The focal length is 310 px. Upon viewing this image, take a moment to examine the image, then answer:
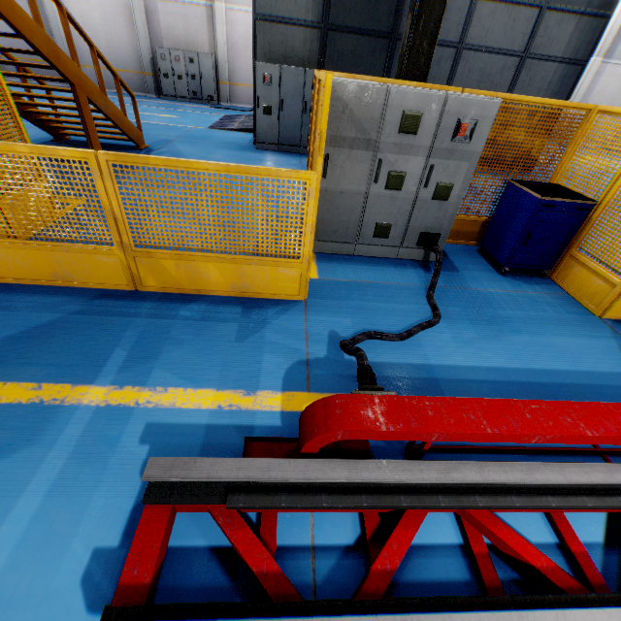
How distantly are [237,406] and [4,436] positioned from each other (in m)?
1.63

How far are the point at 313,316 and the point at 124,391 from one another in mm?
1991

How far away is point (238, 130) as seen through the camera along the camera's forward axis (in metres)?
11.9

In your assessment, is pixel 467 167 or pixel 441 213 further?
pixel 441 213

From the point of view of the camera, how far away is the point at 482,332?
3.71m

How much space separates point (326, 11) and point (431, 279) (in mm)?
8850

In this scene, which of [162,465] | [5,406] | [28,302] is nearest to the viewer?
[162,465]

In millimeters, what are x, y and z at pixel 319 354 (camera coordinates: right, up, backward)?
(94, -449, -3160)

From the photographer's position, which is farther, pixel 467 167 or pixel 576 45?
pixel 576 45

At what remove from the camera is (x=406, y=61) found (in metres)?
4.70

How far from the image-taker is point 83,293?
11.6 ft

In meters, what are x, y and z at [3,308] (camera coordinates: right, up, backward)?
(-3.20, 0.03, -3.23)

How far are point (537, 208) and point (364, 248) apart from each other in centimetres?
237

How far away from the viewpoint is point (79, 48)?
52.5 feet

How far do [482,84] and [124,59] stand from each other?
58.0 ft

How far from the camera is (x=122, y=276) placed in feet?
11.7

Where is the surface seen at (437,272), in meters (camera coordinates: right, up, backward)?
(1.76, 0.53, -4.31)

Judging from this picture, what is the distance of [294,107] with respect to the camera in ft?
30.4

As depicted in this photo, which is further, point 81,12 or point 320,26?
point 81,12

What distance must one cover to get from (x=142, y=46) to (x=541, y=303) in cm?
2127

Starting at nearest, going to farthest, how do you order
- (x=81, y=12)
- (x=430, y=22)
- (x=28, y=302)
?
1. (x=28, y=302)
2. (x=430, y=22)
3. (x=81, y=12)

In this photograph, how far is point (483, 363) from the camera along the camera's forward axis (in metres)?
3.30

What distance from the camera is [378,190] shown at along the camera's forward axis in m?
4.29
